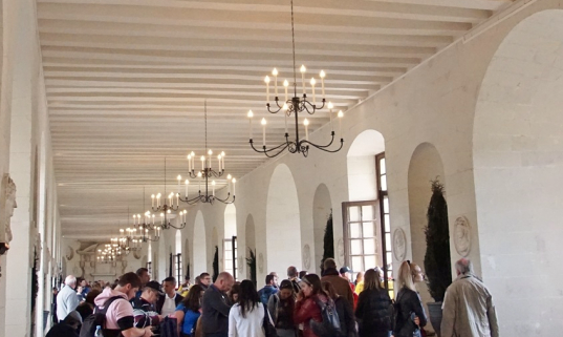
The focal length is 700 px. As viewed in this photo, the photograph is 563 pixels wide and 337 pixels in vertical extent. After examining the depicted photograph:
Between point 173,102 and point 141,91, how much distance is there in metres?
0.83

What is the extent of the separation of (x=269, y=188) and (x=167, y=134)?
4.11 m

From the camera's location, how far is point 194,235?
26039 mm

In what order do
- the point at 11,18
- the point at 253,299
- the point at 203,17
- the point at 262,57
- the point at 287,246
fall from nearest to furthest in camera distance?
the point at 11,18, the point at 253,299, the point at 203,17, the point at 262,57, the point at 287,246

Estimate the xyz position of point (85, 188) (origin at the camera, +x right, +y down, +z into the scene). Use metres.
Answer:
(-5.82, 0.59, 20.88)

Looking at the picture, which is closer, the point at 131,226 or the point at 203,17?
the point at 203,17

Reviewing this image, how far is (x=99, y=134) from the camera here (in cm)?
1335

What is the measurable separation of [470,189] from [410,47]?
80.0 inches

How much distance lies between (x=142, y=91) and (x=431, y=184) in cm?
440

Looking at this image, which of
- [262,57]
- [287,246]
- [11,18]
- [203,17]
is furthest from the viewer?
[287,246]

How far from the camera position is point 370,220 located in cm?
1222

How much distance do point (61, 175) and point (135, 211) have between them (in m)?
9.93

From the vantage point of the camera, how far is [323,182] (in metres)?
13.3

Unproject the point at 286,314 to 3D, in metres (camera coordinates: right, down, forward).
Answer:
(0.05, 1.52, 7.39)

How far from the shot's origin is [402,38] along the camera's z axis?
339 inches

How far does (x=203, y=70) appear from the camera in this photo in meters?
9.42

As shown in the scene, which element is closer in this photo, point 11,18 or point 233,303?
point 11,18

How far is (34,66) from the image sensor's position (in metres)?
7.09

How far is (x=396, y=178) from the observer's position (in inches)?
409

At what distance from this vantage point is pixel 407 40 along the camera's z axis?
28.3 feet

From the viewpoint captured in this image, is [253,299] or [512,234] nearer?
[253,299]

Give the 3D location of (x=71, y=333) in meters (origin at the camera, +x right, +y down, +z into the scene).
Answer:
(-2.02, 1.59, 6.79)

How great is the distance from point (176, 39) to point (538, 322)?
5237mm
